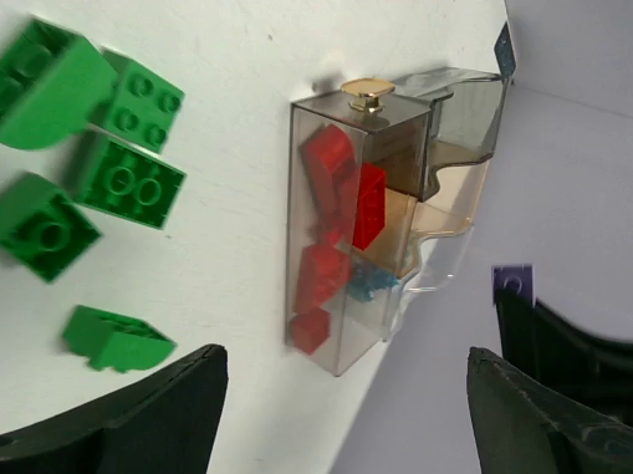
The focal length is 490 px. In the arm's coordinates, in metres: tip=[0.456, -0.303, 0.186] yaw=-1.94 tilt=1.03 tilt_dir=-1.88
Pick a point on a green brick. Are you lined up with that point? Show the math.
Green brick: at (32, 219)
Going straight down, the gripper lands at: (57, 210)
Gap right in the picture: about -0.010 m
Gap up in the picture: about 0.000 m
Picture right, in the arm's axes = (cos(yaw), sin(yaw)) = (cos(-1.94), sin(-1.94)) = (-0.361, -0.933)
Picture up, in the arm's axes = (-sin(yaw), cos(yaw)) = (0.933, -0.361)
Move = gap right * picture right + gap up * picture up = -0.010 * (-0.361, -0.933) + 0.000 * (0.933, -0.361) = (0.004, 0.009) m
New position = tip + move = (0.456, -0.303) + (0.004, 0.009) = (0.460, -0.294) m
Distance to move = sqrt(0.004^2 + 0.009^2) = 0.010 m
Lined up (within 0.02 m)? 0.010 < 0.02, so yes
